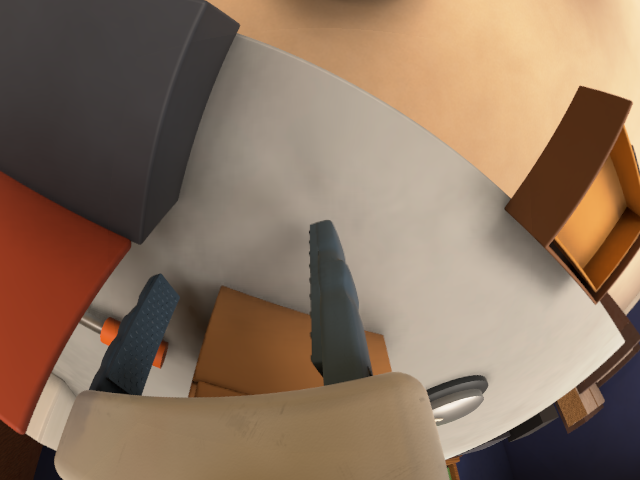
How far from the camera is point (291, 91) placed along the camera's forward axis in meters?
0.12

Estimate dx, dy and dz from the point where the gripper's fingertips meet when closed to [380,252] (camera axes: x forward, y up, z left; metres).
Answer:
(0.044, -0.008, -0.044)

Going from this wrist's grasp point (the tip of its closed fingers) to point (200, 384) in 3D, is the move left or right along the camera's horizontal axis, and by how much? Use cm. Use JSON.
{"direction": "left", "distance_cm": 6.3}

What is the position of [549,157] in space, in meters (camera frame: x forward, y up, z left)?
(0.131, 0.056, -0.156)

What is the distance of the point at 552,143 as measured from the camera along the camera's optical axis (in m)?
0.13

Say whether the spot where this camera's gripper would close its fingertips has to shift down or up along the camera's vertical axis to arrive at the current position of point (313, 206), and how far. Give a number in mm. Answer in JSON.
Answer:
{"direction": "up", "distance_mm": 21}

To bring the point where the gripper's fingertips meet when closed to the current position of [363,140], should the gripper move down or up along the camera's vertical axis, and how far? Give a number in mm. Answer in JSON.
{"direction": "up", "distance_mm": 55}

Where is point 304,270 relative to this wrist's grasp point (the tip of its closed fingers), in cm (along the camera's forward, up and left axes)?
(5.0, -2.0, 0.8)

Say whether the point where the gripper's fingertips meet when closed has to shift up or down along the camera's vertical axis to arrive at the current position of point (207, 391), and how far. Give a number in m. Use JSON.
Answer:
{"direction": "down", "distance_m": 0.082}

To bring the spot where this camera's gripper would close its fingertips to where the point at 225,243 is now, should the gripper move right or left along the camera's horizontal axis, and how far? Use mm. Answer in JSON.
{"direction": "left", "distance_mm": 60}

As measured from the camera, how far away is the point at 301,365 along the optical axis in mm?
170

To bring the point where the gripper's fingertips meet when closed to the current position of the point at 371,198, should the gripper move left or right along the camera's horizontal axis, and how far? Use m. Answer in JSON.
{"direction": "right", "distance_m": 0.033}

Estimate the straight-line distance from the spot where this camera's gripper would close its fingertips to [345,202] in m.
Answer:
0.04

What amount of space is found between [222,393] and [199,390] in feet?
0.04

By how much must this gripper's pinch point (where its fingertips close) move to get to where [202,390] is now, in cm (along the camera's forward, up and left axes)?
(-1.5, -8.1, 6.2)

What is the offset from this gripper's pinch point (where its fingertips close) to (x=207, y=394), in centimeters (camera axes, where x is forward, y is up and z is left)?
(-1.6, -8.3, 5.9)

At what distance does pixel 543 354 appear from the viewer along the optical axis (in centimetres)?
32.4

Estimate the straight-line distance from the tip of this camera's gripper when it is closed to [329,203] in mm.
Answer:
32
